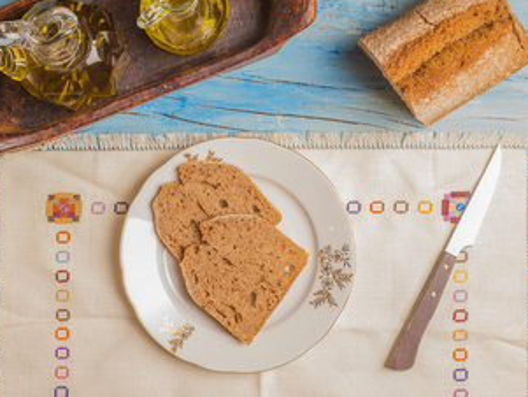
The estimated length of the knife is 21.8cm.
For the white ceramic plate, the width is 20.4cm.
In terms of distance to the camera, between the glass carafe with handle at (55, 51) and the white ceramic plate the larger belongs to the white ceramic plate.
